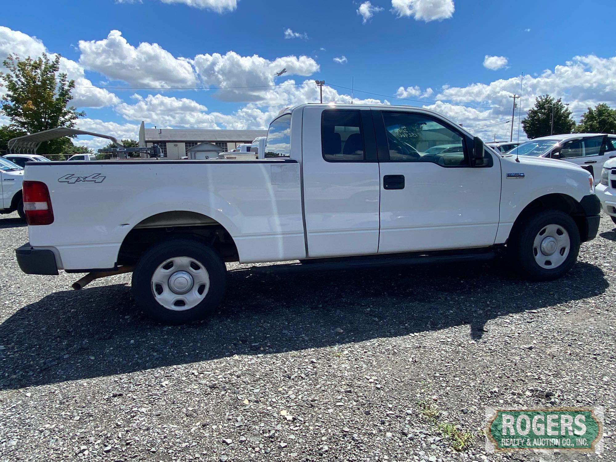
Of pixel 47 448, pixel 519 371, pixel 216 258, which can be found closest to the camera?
pixel 47 448

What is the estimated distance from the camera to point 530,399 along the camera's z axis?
105 inches

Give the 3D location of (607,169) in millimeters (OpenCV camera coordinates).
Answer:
(5361, -1104, 7277)

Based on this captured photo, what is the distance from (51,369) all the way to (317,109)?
3300 mm

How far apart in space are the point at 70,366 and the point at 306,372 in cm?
187

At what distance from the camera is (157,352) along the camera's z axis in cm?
342

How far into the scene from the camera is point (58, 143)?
2489 cm

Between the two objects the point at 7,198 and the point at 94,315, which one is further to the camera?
the point at 7,198

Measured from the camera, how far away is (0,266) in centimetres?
628

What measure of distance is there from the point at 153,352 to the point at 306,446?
1.71 meters

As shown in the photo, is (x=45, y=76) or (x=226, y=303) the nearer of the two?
(x=226, y=303)

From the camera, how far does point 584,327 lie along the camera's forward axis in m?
3.68

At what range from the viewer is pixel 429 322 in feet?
12.8

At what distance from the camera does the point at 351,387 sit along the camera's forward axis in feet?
9.38

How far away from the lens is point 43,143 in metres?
24.1

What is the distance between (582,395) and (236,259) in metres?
3.16

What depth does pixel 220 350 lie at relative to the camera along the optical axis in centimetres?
343

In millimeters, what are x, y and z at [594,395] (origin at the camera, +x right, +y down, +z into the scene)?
(1888, 1085, 2678)

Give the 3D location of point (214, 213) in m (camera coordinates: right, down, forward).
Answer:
(-0.87, -0.16, 3.79)

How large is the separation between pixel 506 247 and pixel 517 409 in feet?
9.28

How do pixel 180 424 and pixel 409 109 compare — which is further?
pixel 409 109

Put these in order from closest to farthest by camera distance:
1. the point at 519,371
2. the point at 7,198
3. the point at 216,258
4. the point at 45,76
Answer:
1. the point at 519,371
2. the point at 216,258
3. the point at 7,198
4. the point at 45,76

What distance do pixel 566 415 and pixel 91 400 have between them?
308 cm
